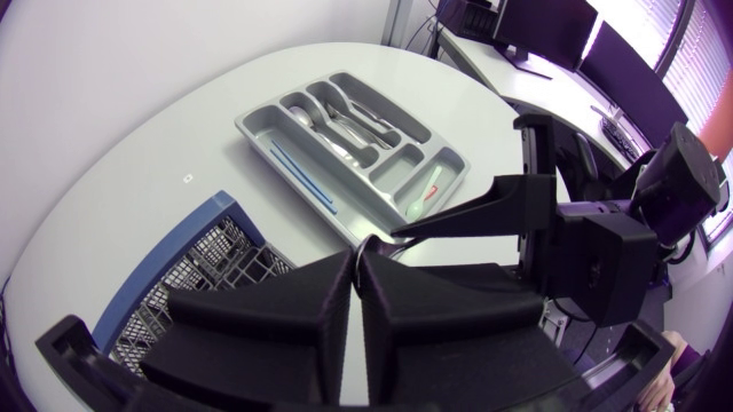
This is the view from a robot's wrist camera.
Report the depth difference of the organizer at (266, 120) with respect to the surface at (211, 219).
A: 19 cm B: 91 cm C: 32 cm D: 54 cm
C
Depth order question: does the surface at (543, 291) come after the surface at (529, 64) going away from the camera?
A: No B: Yes
A
I'd like the distance from the camera to the surface at (469, 190).
A: 24 cm B: 93 cm C: 47 cm
C
Length of the straight line joining the organizer at (266, 120) and the surface at (543, 291)?
A: 14 cm B: 49 cm C: 26 cm D: 91 cm
B
please estimate depth for the surface at (469, 258)
A: 39 cm B: 18 cm C: 83 cm D: 9 cm
A
